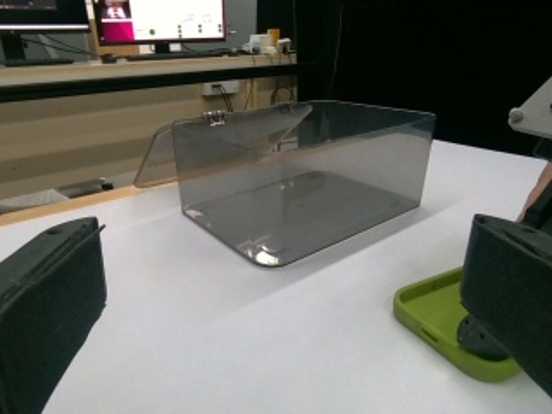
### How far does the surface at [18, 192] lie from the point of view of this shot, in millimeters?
~1265 millimeters.

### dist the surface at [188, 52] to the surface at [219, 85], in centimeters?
~39.1 centimeters.

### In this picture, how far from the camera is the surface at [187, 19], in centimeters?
~178.5 centimeters.

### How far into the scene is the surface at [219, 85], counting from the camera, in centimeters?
~162.2 centimeters.

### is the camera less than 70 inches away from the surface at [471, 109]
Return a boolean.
True

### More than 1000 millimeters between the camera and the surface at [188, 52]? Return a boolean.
True

